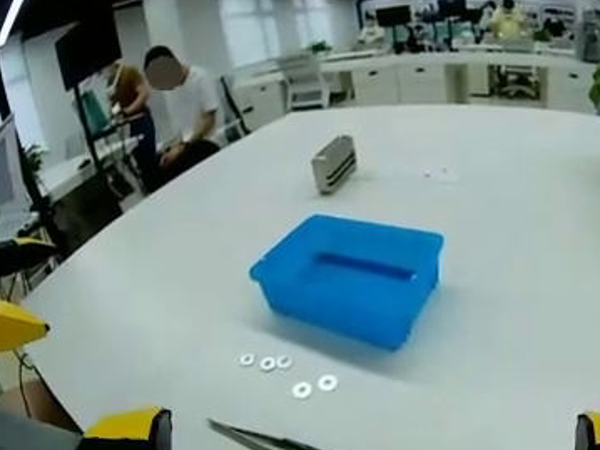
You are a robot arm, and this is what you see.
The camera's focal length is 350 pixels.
Which of the spot at pixel (126, 42) or the tweezers seen at (274, 445) is the shorter distance from the camera? The tweezers seen at (274, 445)
What's the depth of the spot at pixel (328, 322) in this frame? 0.321 m
Measure how much further back the spot at pixel (89, 322) is relative to the spot at pixel (505, 373). 0.215 m
What's the camera depth reading for the spot at pixel (365, 283)? 0.369 m
From the camera's point of view, is the spot at pixel (266, 42) more than 3 m away? Yes
how far between the spot at pixel (328, 322) and the tweezers seen at (274, 445) 0.126 m
